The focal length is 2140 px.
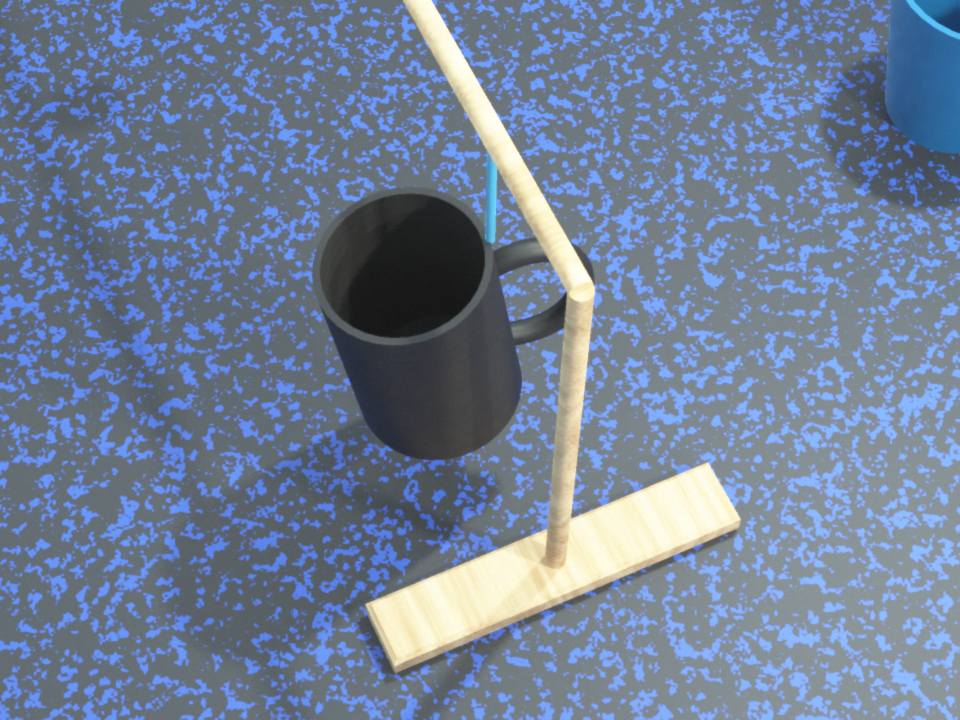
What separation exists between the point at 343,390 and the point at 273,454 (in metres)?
0.044

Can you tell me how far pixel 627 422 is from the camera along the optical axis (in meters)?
0.941

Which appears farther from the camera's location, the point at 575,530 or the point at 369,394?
the point at 575,530

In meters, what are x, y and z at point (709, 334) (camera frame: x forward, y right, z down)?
(0.964, 0.103, -0.011)

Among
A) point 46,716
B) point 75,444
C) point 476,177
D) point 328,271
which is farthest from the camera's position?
point 476,177

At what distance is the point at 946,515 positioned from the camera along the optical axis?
0.920 metres

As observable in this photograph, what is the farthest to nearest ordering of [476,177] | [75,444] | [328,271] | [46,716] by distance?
[476,177] → [75,444] → [46,716] → [328,271]

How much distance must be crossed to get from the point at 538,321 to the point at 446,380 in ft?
0.213

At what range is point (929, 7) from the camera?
3.329ft

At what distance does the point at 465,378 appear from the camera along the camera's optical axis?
818 millimetres

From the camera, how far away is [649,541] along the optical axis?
2.949 ft

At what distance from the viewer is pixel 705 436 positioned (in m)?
0.938

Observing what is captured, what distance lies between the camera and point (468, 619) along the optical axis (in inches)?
34.66

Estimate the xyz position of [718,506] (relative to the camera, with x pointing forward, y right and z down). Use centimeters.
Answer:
(90.7, 10.1, 6.2)

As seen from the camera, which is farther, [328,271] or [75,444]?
[75,444]

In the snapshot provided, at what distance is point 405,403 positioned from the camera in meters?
0.826

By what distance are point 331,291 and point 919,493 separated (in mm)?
280

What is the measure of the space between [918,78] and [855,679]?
0.915 ft

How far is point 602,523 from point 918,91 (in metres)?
0.256

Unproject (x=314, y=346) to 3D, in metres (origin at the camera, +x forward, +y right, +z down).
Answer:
(0.959, -0.074, -0.006)

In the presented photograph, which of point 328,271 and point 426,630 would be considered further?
point 426,630

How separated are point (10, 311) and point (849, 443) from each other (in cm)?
38.0

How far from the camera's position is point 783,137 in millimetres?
1020
